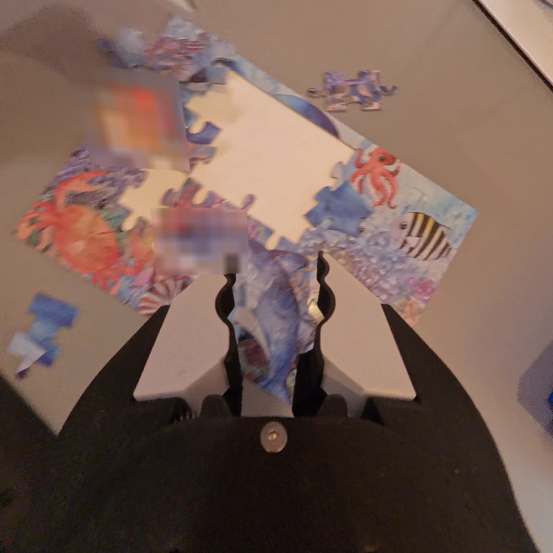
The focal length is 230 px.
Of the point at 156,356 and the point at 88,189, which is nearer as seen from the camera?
the point at 156,356

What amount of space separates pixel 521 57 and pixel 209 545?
372 millimetres

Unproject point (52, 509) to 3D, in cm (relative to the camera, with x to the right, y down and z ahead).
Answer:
(-4.1, 4.3, 4.3)

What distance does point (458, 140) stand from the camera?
0.200 metres

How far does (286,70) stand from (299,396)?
0.267 metres

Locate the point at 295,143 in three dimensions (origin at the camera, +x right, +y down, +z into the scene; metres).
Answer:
(0.015, -0.111, 0.193)

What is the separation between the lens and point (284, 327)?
18.4 cm

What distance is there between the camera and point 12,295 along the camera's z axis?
17.3cm

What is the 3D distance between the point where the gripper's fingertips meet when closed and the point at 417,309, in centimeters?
12.8

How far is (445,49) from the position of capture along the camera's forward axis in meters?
0.204

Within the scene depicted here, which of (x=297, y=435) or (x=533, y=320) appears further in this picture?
(x=533, y=320)

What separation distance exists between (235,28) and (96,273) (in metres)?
0.230

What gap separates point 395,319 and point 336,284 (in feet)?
0.090

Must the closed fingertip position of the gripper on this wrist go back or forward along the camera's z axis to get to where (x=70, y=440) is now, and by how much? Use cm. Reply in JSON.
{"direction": "back", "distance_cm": 10.1}

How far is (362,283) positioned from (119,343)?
0.640ft

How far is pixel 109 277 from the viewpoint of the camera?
0.178 metres

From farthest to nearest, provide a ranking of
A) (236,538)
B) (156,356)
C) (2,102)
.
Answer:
(2,102)
(156,356)
(236,538)

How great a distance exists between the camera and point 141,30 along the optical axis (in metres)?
0.189

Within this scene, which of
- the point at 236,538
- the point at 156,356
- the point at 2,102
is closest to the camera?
the point at 236,538

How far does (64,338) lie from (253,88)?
0.810ft

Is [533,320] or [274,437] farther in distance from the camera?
[533,320]

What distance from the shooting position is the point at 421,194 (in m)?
0.196

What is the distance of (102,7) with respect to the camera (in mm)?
188

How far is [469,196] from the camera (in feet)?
0.651

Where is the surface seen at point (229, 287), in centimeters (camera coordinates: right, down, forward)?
(-2.1, 0.5, 10.3)

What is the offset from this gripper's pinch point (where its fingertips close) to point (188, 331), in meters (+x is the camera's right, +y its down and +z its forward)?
(-0.031, 0.034, -0.073)

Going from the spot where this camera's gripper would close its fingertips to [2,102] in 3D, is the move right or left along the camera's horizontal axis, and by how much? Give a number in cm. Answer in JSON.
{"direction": "left", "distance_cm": 21.3}
